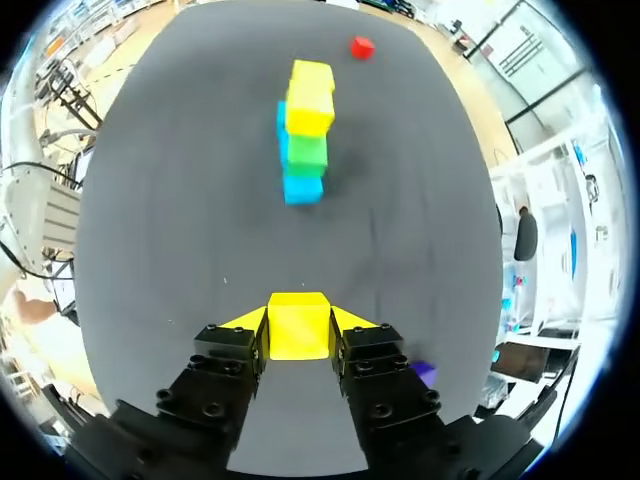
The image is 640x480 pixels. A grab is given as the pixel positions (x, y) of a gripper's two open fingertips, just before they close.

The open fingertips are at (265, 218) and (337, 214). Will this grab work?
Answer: No

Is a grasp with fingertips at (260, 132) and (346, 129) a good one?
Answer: Yes

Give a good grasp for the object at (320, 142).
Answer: [[270, 123], [336, 126]]

